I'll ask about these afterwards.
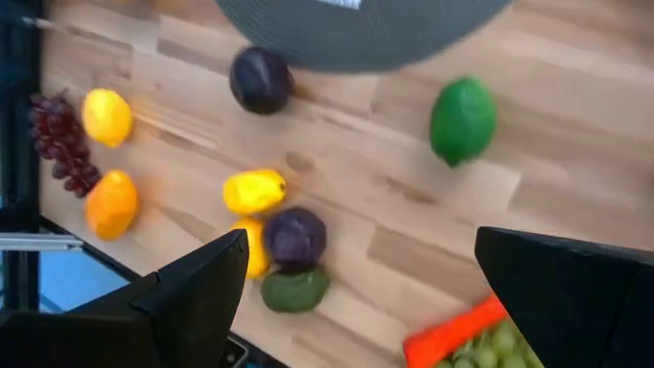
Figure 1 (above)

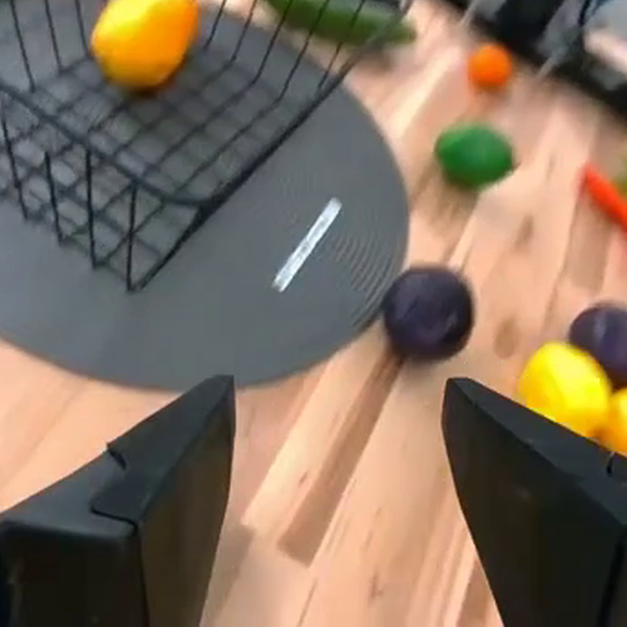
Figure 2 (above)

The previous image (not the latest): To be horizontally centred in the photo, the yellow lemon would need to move right.
